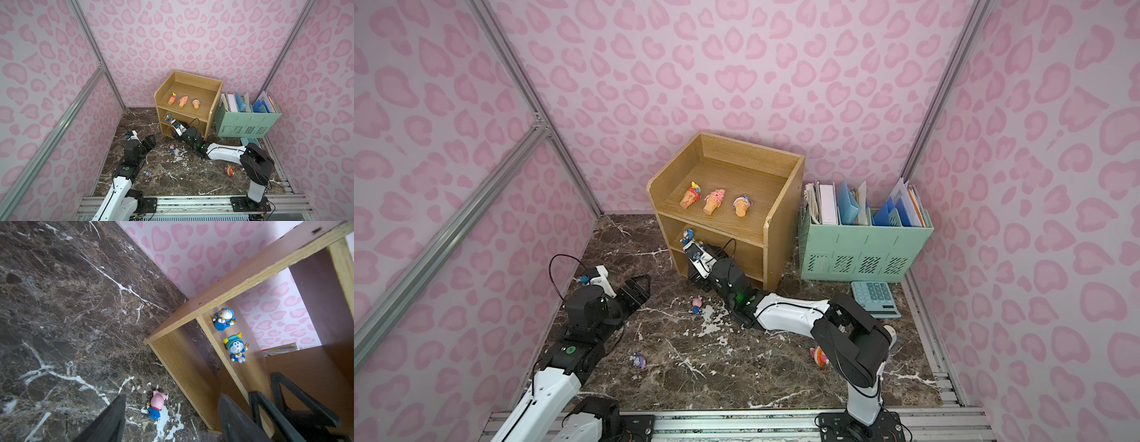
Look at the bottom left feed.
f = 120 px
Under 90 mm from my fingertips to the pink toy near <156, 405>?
no
